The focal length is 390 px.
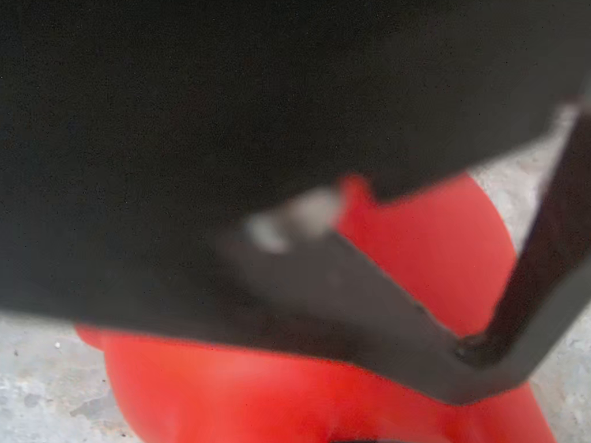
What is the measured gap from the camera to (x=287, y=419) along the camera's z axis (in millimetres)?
75

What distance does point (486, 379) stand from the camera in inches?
2.34

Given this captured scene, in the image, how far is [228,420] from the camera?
7.4 centimetres

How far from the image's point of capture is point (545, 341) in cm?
5.2

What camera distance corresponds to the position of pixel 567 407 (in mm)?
156

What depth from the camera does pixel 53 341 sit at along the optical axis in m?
0.169

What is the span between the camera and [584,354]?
167mm

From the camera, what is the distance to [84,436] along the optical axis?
0.151 meters

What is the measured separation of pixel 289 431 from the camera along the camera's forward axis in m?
0.075
